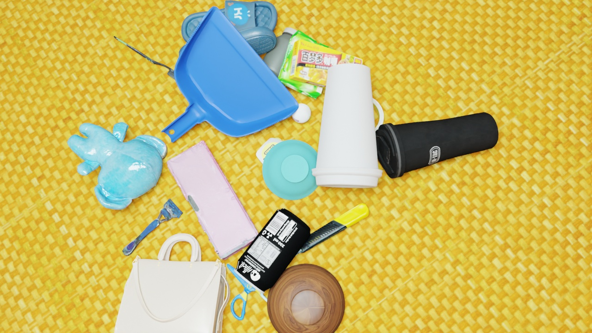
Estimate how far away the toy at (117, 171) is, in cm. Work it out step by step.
Edges: (69, 147), (166, 147)
True size across the line of sight ≈ 19.3 cm
Size in pixels = 166 − 69 = 97 px
Focal length ≈ 420 px
Distance = focal length × true size / size in pixels = 420 × 19.3 / 97 = 83.6 cm
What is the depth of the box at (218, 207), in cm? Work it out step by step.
Edges: (185, 151), (240, 249)
True size across the line of sight ≈ 22.5 cm
Size in pixels = √((240 − 185)² + (249 − 151)²) = 112 px
Distance = focal length × true size / size in pixels = 420 × 22.5 / 112 = 84.4 cm
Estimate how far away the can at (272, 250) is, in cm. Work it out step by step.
Edges: (298, 217), (249, 282)
True size across the line of sight ≈ 15.2 cm
Size in pixels = √((298 − 249)² + (282 − 217)²) = 81 px
Distance = focal length × true size / size in pixels = 420 × 15.2 / 81 = 78.8 cm
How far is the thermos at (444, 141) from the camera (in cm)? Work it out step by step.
Edges: (377, 151), (498, 137)
True size across the line of sight ≈ 23.5 cm
Size in pixels = √((498 − 377)² + (151 − 137)²) = 122 px
Distance = focal length × true size / size in pixels = 420 × 23.5 / 122 = 80.9 cm
